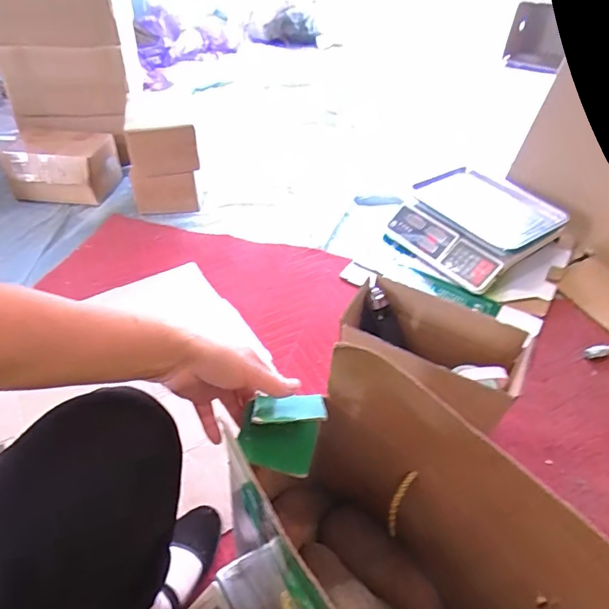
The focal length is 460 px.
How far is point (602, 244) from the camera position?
1.21 meters

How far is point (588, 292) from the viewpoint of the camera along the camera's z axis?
3.659 ft

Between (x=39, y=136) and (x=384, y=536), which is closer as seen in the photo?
(x=384, y=536)

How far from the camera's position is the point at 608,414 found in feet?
2.96

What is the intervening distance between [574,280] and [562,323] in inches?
6.39

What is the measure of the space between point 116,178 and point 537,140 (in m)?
1.29

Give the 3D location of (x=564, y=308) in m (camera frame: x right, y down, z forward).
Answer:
(0.609, 0.009, 1.088)

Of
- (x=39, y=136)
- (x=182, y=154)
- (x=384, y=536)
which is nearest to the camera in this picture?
(x=384, y=536)

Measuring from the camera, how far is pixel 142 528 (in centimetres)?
44.3

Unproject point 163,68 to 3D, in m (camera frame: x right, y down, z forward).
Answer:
(-0.692, -1.159, 2.287)

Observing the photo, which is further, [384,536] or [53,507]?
[384,536]

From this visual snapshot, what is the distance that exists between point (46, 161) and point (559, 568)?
1501 millimetres

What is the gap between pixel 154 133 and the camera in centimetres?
117.0

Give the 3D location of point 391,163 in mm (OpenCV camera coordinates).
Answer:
(355, -570, 1884)

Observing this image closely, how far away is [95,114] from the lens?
1.50 m

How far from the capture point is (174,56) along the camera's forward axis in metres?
2.35

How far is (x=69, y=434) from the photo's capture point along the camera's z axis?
1.292 ft

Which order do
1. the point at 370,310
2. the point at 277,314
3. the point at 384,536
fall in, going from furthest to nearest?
the point at 277,314
the point at 370,310
the point at 384,536

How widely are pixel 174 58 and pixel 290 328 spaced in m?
1.96

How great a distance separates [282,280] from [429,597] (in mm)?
769

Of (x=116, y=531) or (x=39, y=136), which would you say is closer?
(x=116, y=531)

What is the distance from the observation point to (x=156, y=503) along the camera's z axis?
0.45m

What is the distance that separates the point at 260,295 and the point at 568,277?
0.76 metres
